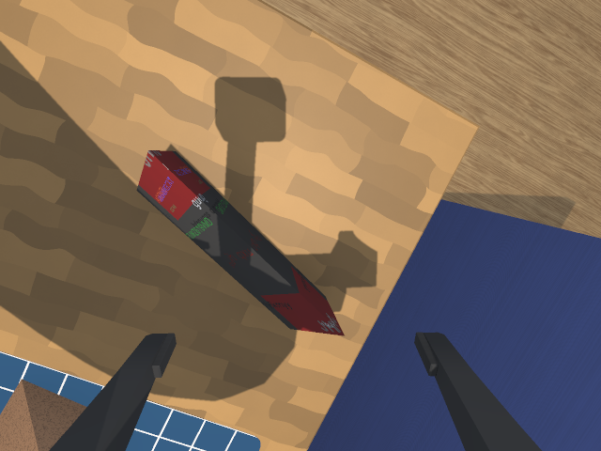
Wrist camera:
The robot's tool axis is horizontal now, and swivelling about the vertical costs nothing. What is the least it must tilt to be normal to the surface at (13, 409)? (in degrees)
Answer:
42
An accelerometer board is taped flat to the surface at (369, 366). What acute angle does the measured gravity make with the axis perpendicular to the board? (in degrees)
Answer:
90
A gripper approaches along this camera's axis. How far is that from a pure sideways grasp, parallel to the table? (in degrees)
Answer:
76
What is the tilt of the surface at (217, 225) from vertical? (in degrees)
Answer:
32
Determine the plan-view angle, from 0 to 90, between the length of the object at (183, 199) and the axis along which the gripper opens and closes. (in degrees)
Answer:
46
